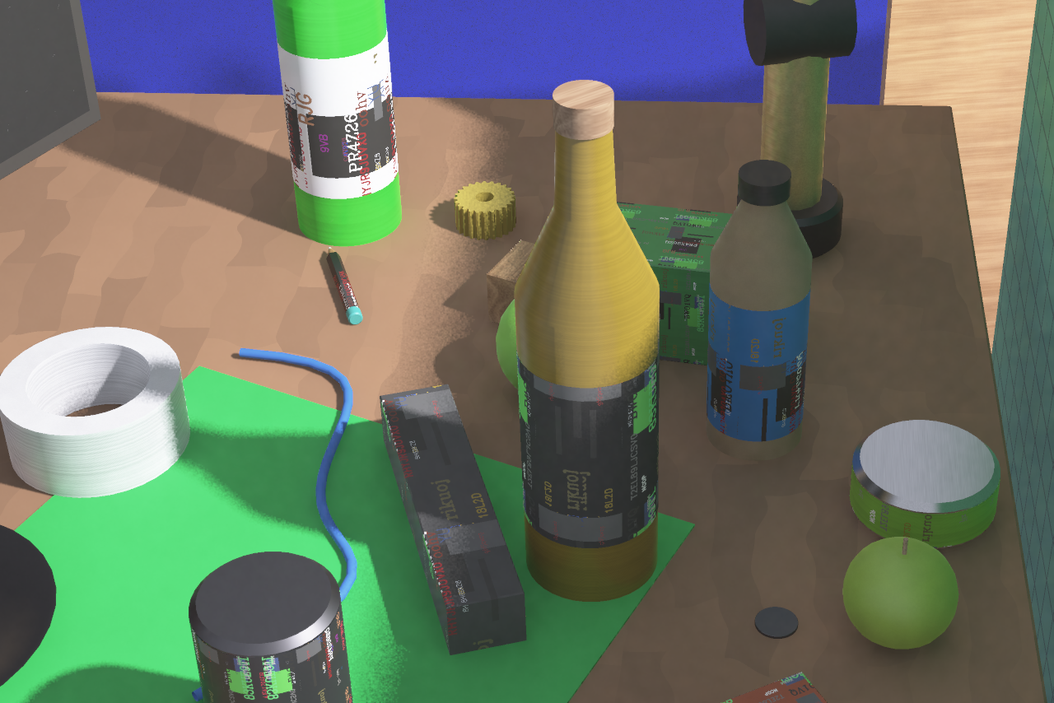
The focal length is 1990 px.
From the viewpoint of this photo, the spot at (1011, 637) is 4 ft away.
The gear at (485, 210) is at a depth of 5 ft.
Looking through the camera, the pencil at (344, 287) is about 4 ft away.
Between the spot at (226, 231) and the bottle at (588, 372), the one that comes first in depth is the bottle at (588, 372).
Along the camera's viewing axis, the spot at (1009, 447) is 5 ft out.
